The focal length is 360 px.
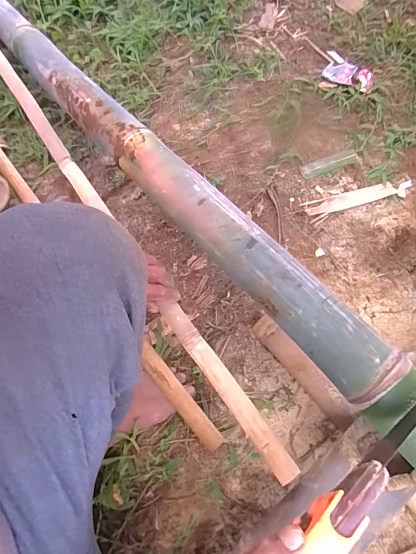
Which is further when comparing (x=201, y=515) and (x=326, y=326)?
(x=201, y=515)

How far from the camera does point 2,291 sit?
0.779ft

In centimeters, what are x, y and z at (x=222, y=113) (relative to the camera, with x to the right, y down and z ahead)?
(3.7, -40.6, 89.9)

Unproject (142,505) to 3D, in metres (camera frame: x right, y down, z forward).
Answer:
(-0.095, 0.334, 0.529)

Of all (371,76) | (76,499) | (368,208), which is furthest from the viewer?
(371,76)

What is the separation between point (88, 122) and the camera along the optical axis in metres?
0.680

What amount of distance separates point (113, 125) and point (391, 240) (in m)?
0.588

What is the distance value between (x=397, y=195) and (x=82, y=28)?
980 mm

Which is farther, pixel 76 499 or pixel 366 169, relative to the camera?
pixel 366 169

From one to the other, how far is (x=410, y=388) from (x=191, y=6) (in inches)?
46.61

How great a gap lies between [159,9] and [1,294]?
1158 millimetres

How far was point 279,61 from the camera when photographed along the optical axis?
0.982 meters

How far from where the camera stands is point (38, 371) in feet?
0.842

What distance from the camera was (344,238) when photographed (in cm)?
74.4

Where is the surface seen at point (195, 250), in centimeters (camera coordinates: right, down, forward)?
(-2.6, -5.4, 73.3)

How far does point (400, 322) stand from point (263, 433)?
37.1 centimetres

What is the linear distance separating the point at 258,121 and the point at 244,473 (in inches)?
30.08

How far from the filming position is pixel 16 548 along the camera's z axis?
0.275 metres

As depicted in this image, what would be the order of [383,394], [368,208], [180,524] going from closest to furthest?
[383,394] → [180,524] → [368,208]

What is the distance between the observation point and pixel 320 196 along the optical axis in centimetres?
79.4

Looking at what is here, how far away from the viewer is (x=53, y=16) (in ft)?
3.511

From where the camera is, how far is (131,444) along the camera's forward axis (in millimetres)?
551

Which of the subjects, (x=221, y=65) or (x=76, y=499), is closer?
(x=76, y=499)
